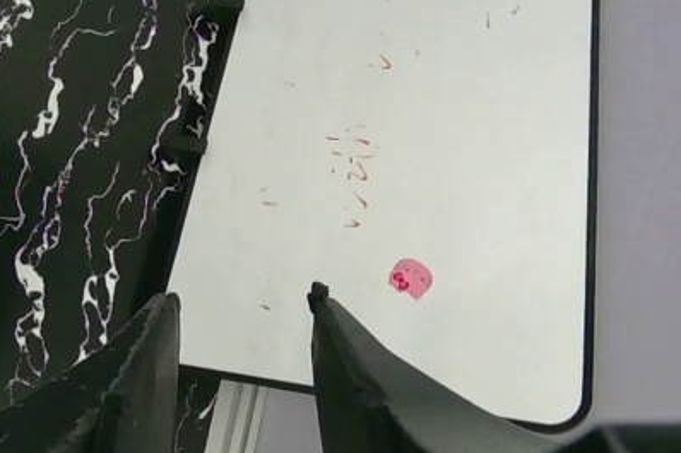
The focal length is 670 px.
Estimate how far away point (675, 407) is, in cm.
38.4
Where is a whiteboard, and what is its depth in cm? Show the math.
Pixel: (401, 152)
Opposite edges: (201, 167), (589, 174)
Size in pixels = √((589 − 201)² + (174 − 167)²) = 388 px
True size ≈ 28.7 cm
Distance = focal length × true size / size in pixels = 670 × 28.7 / 388 = 49.6 cm
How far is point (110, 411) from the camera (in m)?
0.084
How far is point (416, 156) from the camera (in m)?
0.501
